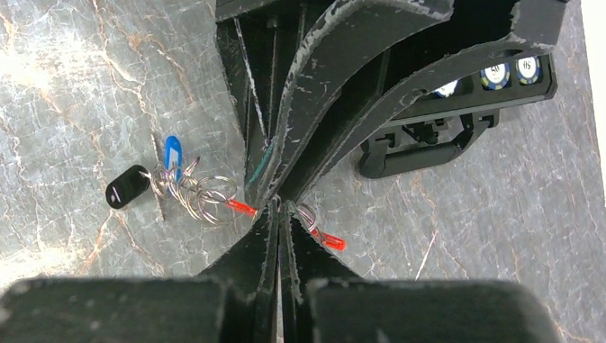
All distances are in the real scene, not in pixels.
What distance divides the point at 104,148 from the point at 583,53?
0.594 meters

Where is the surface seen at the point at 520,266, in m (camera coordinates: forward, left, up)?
(0.486, -0.264, -0.116)

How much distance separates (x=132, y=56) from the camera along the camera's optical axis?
309 millimetres

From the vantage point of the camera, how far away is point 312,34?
3.58 inches

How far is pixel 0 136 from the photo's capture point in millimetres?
273

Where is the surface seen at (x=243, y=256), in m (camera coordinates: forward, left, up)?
(0.091, 0.014, -0.020)

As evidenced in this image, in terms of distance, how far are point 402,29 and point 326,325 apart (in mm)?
71

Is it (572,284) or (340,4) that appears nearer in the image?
(340,4)

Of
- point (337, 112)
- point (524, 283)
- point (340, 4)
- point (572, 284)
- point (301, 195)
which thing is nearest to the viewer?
point (340, 4)

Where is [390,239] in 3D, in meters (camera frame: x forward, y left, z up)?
(0.410, -0.090, -0.071)

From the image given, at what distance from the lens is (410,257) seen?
0.420 metres

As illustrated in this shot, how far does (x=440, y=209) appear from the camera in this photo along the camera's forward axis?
436 mm

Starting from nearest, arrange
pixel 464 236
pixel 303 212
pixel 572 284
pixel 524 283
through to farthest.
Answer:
pixel 303 212, pixel 464 236, pixel 524 283, pixel 572 284

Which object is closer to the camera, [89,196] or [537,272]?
[89,196]

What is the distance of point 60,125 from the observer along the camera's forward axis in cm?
28.9

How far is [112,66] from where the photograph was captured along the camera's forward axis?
0.994 ft

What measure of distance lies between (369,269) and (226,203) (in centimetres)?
16.4

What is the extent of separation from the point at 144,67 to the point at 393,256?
301 mm

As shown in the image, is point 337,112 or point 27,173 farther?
point 27,173

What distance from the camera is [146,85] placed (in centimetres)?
31.3

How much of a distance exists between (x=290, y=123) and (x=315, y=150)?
0.031 m

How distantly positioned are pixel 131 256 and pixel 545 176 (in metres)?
0.487

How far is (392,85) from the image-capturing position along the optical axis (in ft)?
0.393
